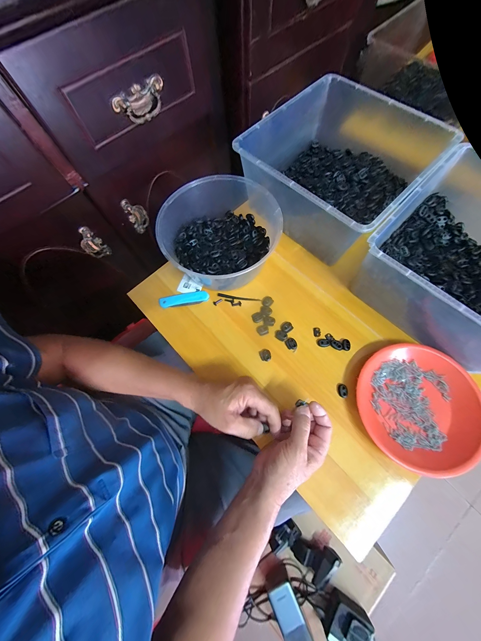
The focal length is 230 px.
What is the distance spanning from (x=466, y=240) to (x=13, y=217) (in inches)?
32.78

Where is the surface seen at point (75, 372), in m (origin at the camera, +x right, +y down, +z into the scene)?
(-0.245, 0.078, 0.334)

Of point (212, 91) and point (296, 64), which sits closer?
point (212, 91)

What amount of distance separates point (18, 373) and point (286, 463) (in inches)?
12.88

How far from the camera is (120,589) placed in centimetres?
20.4

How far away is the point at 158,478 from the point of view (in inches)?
12.85

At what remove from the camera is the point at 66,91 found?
30.1cm

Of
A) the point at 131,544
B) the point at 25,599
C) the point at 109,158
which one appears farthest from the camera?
the point at 109,158

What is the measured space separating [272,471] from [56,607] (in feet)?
0.691

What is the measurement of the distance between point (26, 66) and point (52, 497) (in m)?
0.463

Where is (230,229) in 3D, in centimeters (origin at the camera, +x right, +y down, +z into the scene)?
(-2.1, -20.1, 49.9)

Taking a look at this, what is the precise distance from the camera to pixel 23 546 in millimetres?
157

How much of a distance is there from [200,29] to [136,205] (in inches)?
11.44

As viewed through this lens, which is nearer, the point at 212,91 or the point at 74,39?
the point at 74,39

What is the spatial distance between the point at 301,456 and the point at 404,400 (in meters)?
0.229

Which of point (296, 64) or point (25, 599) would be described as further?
point (296, 64)

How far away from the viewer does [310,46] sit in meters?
0.454

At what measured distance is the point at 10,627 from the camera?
13.5 centimetres

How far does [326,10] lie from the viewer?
418 millimetres

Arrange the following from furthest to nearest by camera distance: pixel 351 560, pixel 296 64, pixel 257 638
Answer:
1. pixel 257 638
2. pixel 351 560
3. pixel 296 64

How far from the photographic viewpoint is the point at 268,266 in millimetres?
469

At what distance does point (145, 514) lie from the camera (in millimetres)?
278

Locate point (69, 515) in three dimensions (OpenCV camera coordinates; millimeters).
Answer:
(-144, 164, 190)
